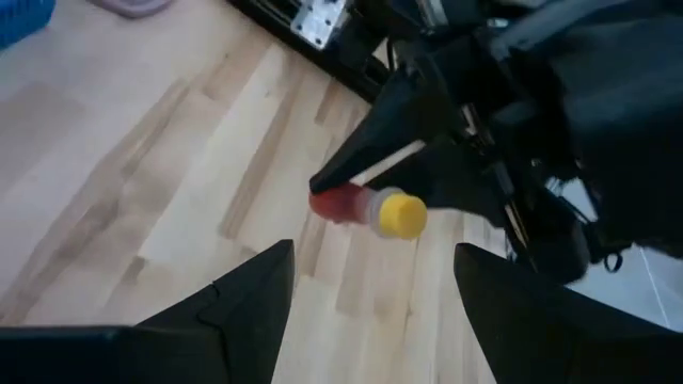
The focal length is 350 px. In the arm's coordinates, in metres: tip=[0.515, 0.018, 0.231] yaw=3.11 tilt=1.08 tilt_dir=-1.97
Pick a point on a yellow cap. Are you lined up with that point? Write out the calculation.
Yellow cap: pixel (403, 217)
Spot straight below the gripper: (201, 359)
Offset right in the image ≈ 0.011 m
Offset up in the image ≈ 0.015 m
Image right, in the arm's axes = (cos(yaw), sin(yaw)) = (cos(3.11), sin(3.11)) = (-1.000, 0.032)
Image up, in the arm's axes = (-sin(yaw), cos(yaw)) = (-0.032, -1.000)
Move = offset right × image right + offset up × image up = 0.011 × (-1.000, 0.032) + 0.015 × (-0.032, -1.000) = (-0.011, -0.015) m
Goal = tip + move = (0.515, 0.018) + (-0.011, -0.015) = (0.504, 0.003) m
Distance to move = √((-0.011)² + (-0.015)²) = 0.019 m
Lined up (within 0.02 m)? 0.019 < 0.02, so yes
